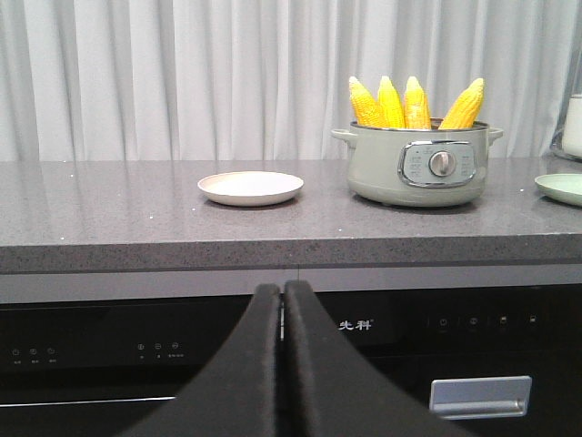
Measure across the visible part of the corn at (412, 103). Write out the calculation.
Real size ≈ 4.5 cm
Edge pixels: (403, 104), (427, 102)
Size in pixels = √((427 − 403)² + (104 − 102)²) = 24 px
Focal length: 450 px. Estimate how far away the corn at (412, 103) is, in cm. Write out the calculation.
Distance from the camera = focal length × real size / size in pixels = 450 × 4.5 / 24 = 84.4 cm
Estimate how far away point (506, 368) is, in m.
0.709
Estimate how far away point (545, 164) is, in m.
1.141
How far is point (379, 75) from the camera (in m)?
1.176
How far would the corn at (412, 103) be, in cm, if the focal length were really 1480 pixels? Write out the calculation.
Distance from the camera = focal length × real size / size in pixels = 1480 × 4.5 / 24 = 277.5 cm
